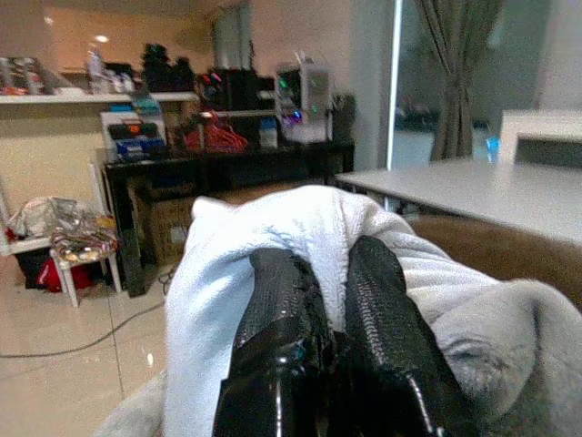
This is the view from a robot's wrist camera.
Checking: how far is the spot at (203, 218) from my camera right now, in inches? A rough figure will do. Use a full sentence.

In this image, the depth of the spot at (203, 218) is roughly 5in.

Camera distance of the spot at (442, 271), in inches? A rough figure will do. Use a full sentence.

The picture puts the spot at (442, 271) at a depth of 4in.

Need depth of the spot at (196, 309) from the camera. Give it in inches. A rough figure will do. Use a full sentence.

The z-distance from the camera to the spot at (196, 309) is 4in.

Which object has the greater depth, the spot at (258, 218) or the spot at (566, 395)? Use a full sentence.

In terms of distance to the camera, between the spot at (258, 218) and the spot at (566, 395) the larger belongs to the spot at (258, 218).

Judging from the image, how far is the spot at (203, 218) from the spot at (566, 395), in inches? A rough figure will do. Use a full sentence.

The Euclidean distance from the spot at (203, 218) to the spot at (566, 395) measures 5in.

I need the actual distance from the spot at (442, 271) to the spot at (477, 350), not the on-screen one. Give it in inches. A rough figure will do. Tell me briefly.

Straight-line distance, the spot at (442, 271) to the spot at (477, 350): 2in.

